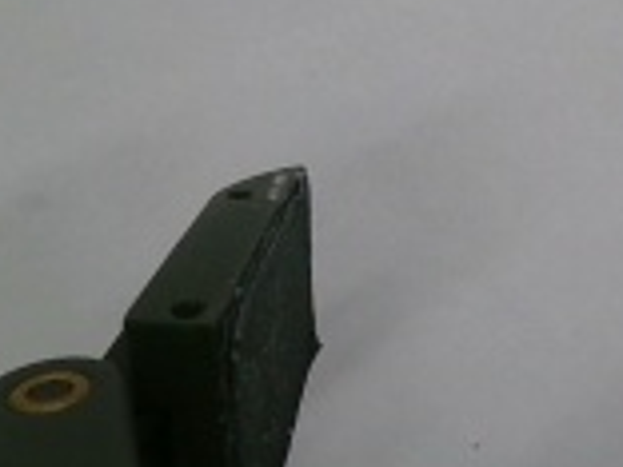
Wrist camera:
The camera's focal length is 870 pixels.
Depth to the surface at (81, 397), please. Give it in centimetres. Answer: 7.0
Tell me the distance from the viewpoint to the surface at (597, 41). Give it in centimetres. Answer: 17.0
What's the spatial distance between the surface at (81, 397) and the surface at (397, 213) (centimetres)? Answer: 8.7
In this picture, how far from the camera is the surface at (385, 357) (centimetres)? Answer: 14.0
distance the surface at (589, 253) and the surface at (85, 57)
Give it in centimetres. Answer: 9.4
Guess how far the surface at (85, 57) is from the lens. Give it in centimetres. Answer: 15.1
